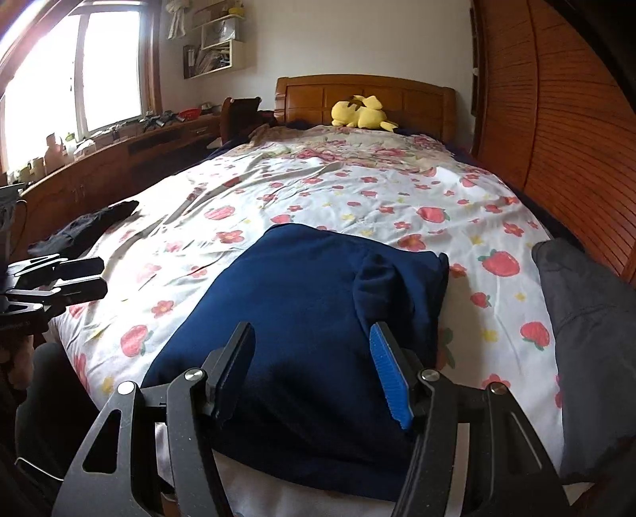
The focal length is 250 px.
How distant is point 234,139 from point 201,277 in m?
1.248

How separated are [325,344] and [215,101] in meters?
2.415

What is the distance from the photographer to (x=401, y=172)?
2.552ft

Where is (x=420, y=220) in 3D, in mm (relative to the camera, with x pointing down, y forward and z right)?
(-99, 466, 224)

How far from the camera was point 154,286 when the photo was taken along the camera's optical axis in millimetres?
300

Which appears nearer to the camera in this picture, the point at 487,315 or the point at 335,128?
the point at 487,315

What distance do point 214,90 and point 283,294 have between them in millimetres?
2374

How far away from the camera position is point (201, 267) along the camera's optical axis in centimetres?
34.9

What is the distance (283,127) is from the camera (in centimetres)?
149.9

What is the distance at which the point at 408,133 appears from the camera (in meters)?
1.332

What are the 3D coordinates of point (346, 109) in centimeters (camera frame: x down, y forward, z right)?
(-104.4, 135.0, 22.4)

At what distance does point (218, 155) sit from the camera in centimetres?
110.9

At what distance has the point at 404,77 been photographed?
1.303 metres

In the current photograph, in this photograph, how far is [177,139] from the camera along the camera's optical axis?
1.275 metres

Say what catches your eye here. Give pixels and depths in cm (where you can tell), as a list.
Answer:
- black garment [90,226]
- yellow plush toy [361,114]: 134.5 cm
- folded grey garment [588,318]
- desk [98,175]

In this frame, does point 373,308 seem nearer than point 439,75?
Yes

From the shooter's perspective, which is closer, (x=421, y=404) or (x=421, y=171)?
(x=421, y=404)

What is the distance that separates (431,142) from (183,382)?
1627 mm
